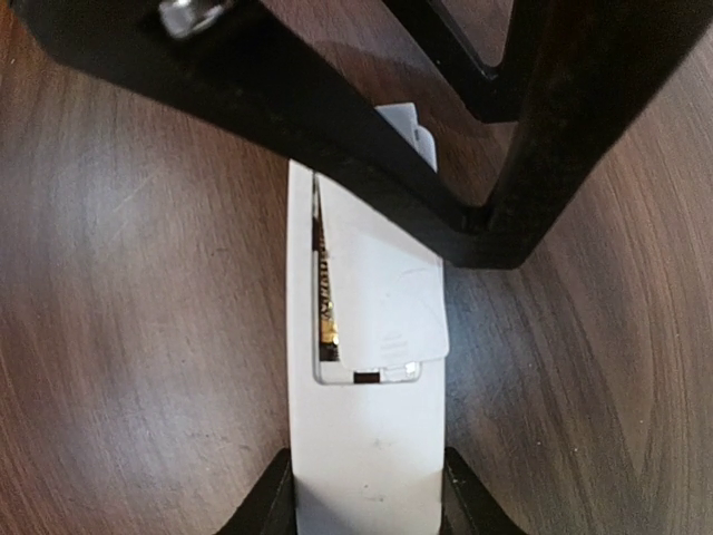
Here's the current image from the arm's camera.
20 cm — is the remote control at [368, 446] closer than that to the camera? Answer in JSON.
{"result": true}
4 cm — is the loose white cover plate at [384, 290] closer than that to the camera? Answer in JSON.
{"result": false}
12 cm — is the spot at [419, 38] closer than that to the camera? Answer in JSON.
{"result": true}
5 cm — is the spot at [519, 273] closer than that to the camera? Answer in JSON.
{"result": false}
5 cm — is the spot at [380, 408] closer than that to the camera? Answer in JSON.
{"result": false}
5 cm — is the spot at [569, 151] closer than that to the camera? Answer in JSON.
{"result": true}
